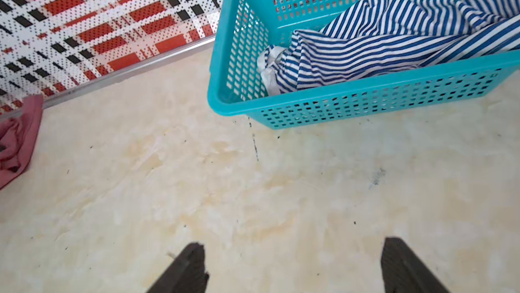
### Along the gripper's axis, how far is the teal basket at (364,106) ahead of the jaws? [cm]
around 23.5cm

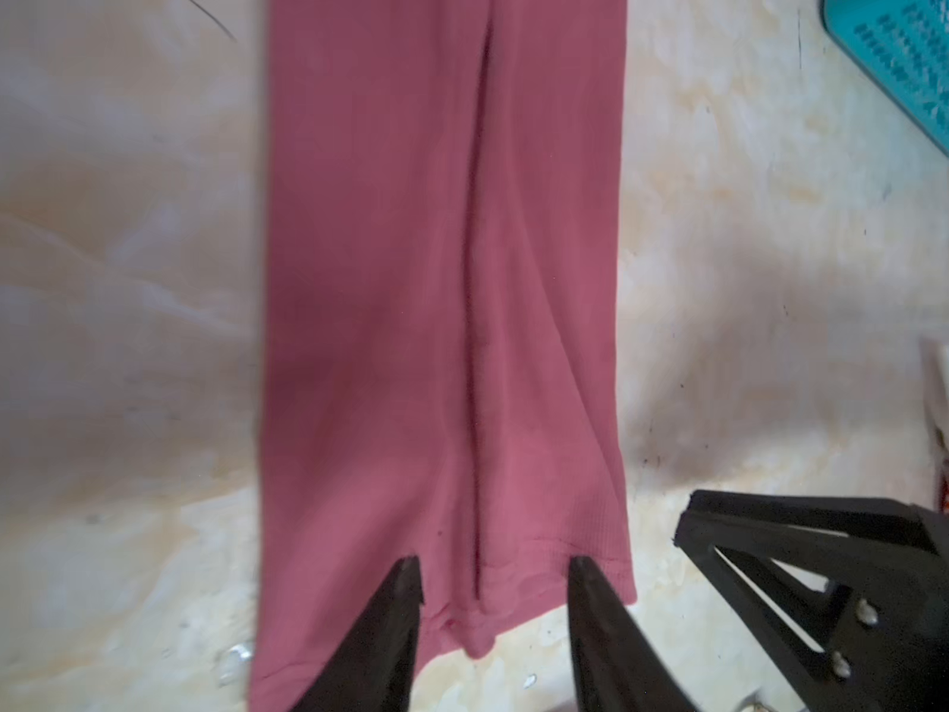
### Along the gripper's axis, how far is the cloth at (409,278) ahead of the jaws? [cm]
around 9.8cm

